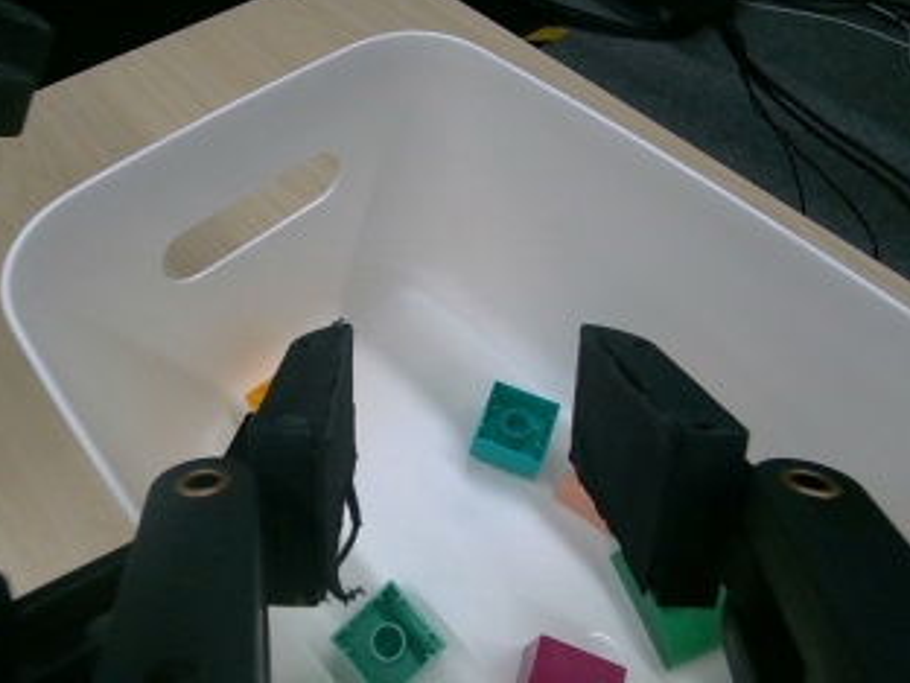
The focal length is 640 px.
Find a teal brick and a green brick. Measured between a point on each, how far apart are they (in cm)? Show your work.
Teal brick: pixel (514, 427), depth ≈ 29.6 cm
Green brick: pixel (669, 626), depth ≈ 24.8 cm
Difference across the image ≈ 8.9 cm
Depth difference = 29.6 - 24.8 = 4.8 cm
Straight-line distance = sqrt(difference across the image^2 + depth difference^2) = sqrt(8.9^2 + 4.8^2) = 10.1 cm
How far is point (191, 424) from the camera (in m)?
0.289
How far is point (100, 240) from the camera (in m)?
0.202
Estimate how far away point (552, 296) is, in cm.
28.4
